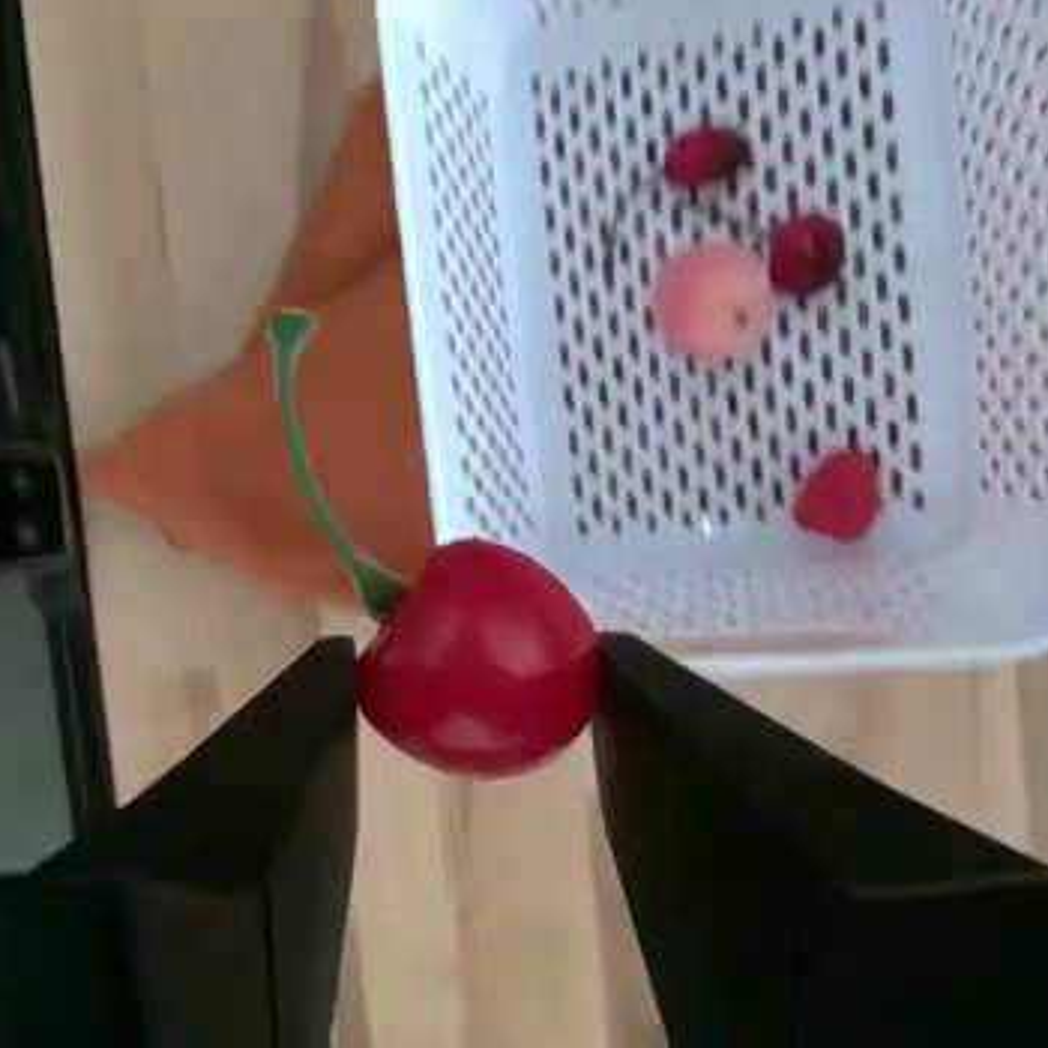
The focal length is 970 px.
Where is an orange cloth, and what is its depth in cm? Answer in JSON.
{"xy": [220, 462], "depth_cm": 32.2}
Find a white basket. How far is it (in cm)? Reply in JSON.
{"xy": [447, 327], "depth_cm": 25.8}
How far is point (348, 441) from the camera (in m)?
0.31
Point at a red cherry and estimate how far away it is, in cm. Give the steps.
Position in the image: (474, 660)
Edge pixels: (424, 762), (553, 574)
Size in pixels = sqrt((553 - 424)^2 + (762 - 574)^2) = 228 px
Physical size ≈ 2.4 cm
Depth = focal length * physical size / size in pixels = 970 * 2.4 / 228 = 10.2 cm
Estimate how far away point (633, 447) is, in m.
0.31
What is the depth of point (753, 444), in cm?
29.9
